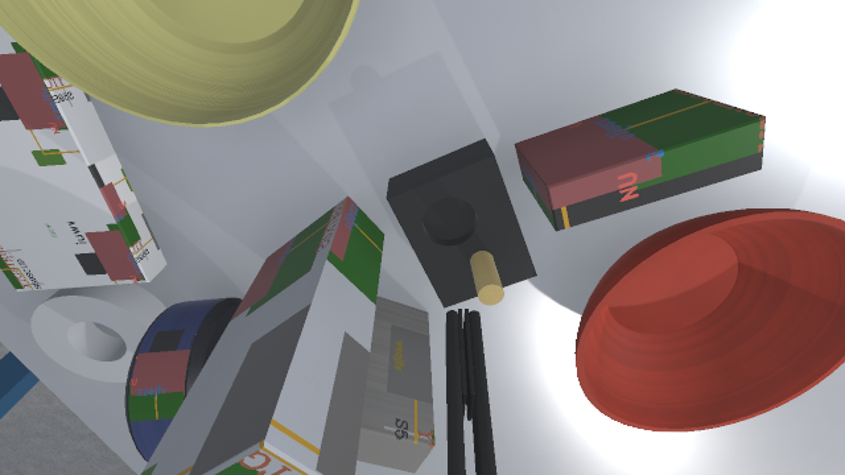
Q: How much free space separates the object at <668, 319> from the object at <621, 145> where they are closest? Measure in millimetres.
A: 24
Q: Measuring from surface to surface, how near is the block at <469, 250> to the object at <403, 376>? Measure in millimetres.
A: 24
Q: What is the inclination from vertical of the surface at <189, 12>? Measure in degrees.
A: 90
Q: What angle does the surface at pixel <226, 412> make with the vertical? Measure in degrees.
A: 0
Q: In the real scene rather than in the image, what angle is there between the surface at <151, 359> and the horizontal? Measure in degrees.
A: 61
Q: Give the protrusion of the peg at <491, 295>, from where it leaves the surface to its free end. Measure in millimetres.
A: 28
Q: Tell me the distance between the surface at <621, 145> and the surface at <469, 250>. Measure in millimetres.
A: 82
